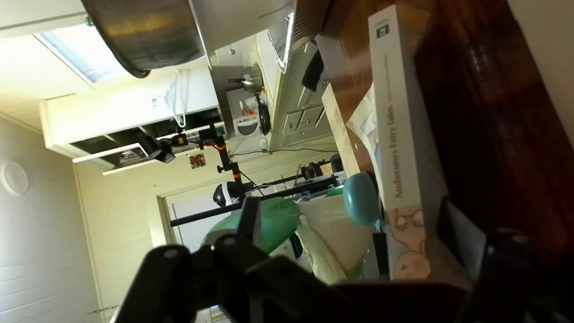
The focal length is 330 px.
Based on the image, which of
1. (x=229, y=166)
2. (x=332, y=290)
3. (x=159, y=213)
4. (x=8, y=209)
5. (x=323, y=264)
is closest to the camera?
(x=332, y=290)

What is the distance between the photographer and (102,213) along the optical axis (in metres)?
2.882

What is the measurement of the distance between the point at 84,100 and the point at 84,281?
4.838ft

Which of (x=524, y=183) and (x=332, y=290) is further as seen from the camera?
(x=524, y=183)

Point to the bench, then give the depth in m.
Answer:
[480, 67], 0.227 m

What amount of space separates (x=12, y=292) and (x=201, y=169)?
146.8 cm

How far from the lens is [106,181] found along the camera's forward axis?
2.915 m

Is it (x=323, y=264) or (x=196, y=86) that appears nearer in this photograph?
(x=323, y=264)

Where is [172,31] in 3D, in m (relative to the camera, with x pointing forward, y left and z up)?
(0.311, 0.110, 0.125)

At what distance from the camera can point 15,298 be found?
6.480ft

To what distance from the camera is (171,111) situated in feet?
7.548

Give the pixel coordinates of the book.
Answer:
(394, 134)

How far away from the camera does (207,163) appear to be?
9.556 ft

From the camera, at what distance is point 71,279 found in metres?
2.542

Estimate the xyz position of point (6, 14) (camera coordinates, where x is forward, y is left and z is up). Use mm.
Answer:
(1035, 887, 469)

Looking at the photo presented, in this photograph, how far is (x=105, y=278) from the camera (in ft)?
9.200

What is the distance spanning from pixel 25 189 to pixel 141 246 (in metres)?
0.946

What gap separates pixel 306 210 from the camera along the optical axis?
2.114 ft

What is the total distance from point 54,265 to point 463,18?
116.20 inches
